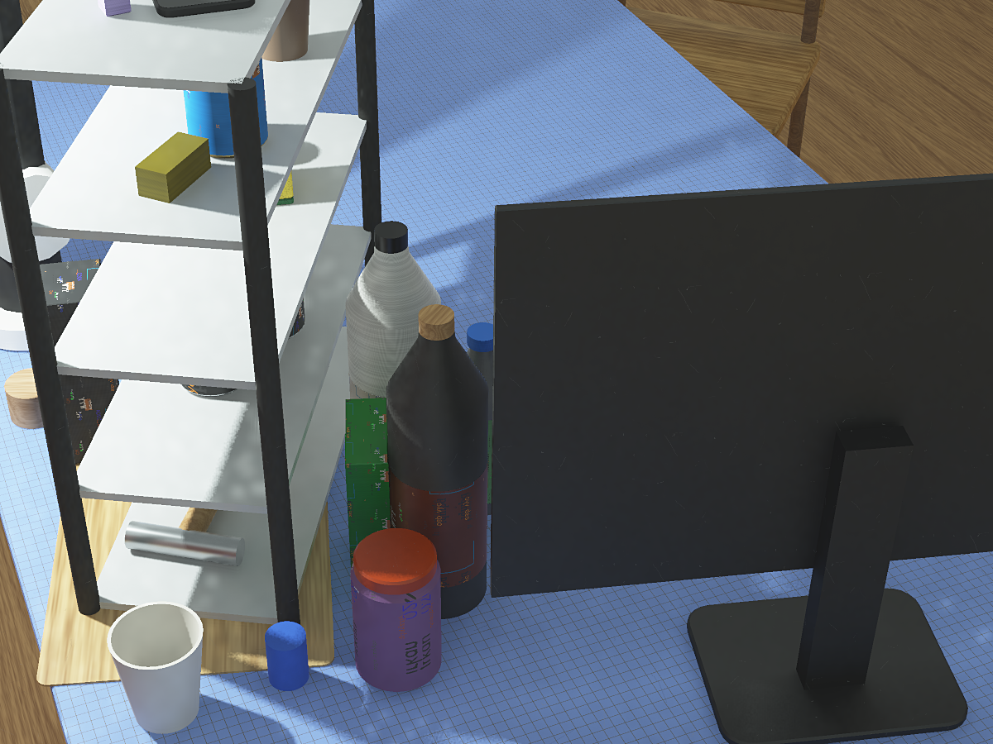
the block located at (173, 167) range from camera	133 centimeters
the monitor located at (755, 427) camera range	132 centimeters
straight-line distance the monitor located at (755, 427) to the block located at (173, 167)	50 centimeters
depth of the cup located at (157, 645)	145 centimeters
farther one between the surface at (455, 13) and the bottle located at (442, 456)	the surface at (455, 13)
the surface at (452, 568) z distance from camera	151 centimeters
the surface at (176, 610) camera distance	143 centimeters
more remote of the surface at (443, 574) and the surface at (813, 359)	the surface at (443, 574)
